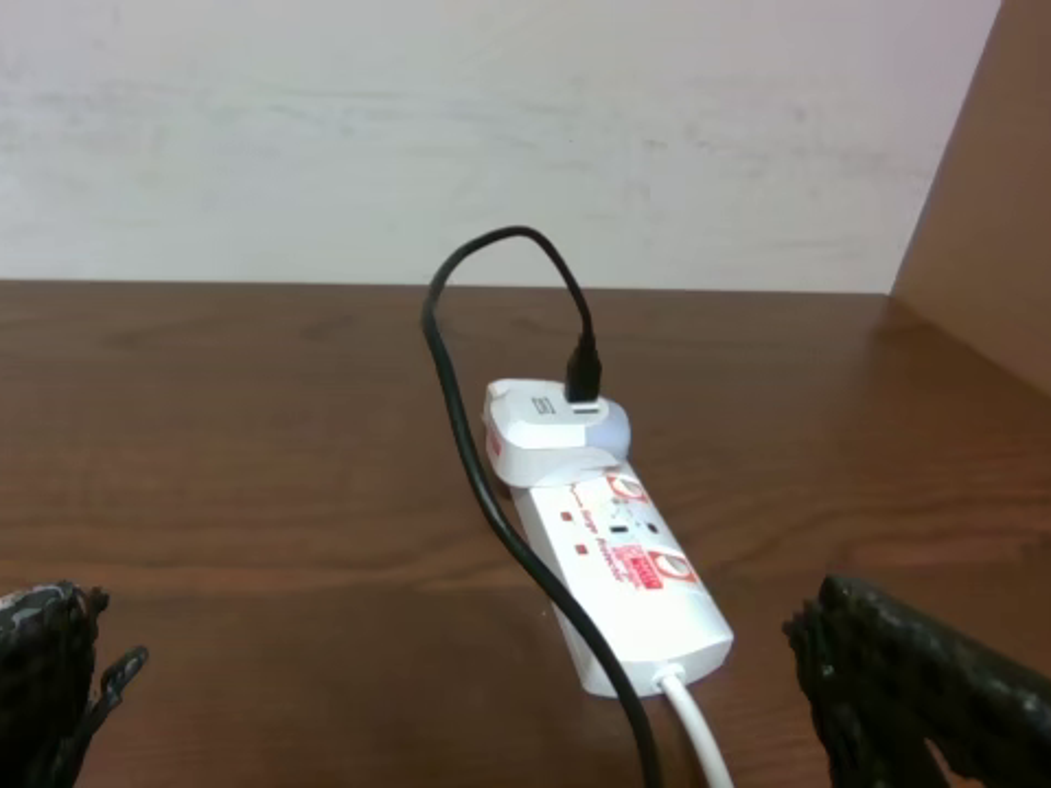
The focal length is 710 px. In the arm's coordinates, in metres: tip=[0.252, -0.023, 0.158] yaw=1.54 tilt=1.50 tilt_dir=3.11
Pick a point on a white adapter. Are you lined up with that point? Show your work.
White adapter: at (598, 532)
Going straight down, the gripper lands: below the picture
Gap right in the picture ≈ 0.082 m
Gap up in the picture ≈ 0.193 m
Picture right, in the arm's axes = (cos(yaw), sin(yaw)) = (cos(1.54), sin(1.54)) = (0.031, 1.000)
Picture up, in the arm's axes = (-sin(yaw), cos(yaw)) = (-1.000, 0.031)
Move = gap right * picture right + gap up * picture up = 0.082 * (0.031, 1.000) + 0.193 * (-1.000, 0.031) = (-0.190, 0.088) m
Goal = tip + move = (0.252, -0.023) + (-0.190, 0.088) = (0.062, 0.065) m
Length of the move = sqrt((-0.190)^2 + 0.088^2) = 0.209 m
Lined up (within 0.02 m)? 0.209 >= 0.02, so no
